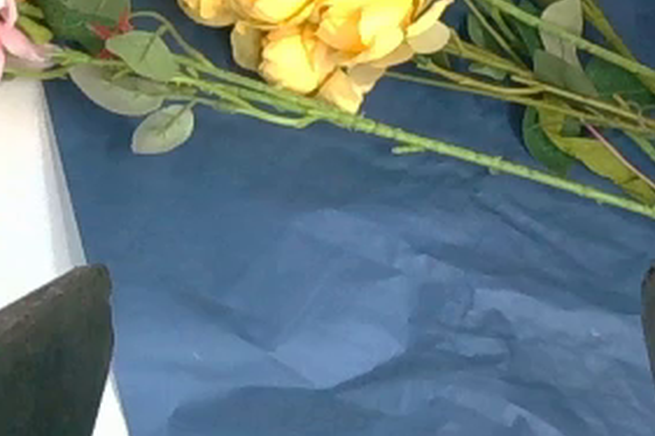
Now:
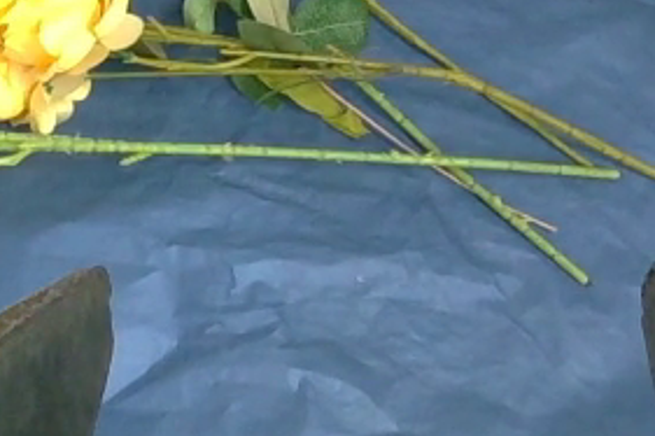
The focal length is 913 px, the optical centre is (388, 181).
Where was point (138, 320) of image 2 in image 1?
[374, 318]
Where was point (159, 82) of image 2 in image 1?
[440, 93]
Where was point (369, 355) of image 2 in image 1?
[590, 410]
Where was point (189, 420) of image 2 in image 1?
[405, 427]
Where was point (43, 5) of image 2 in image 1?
out of view
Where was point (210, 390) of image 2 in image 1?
[431, 403]
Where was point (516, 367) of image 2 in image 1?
out of view
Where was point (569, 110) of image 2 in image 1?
out of view
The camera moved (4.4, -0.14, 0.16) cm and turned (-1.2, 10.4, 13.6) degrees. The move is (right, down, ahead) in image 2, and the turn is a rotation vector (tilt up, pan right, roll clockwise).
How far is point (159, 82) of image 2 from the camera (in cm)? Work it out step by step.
Same point in image 1: (440, 93)
Lens distortion: small
With the camera's turn undone = (440, 93) rotated by (1.2, -10.4, -13.6) degrees = (250, 83)
Parallax in x = 250 - 159 = 91 px
Pixels from centre = 250 - 388 = -138 px
Depth = (focal length * move right - pixels from centre * move ahead) / parallax = (913 * 4.4 - (-138) * 0.16) / 91 = (4017.2 - (-22.08)) / 91 = 4039.28 / 91 = 44.4 cm
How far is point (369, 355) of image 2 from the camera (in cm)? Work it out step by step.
Same point in image 1: (590, 410)
Lens distortion: small
With the camera's turn undone = (590, 410) rotated by (1.2, -10.4, -13.6) degrees = (466, 351)
Parallax in x = 466 - 369 = 97 px
Pixels from centre = 466 - 388 = 78 px
Depth = (focal length * move right - pixels from centre * move ahead) / parallax = (913 * 4.4 - 78 * 0.16) / 97 = (4017.2 - 12.48) / 97 = 4004.72 / 97 = 41.3 cm
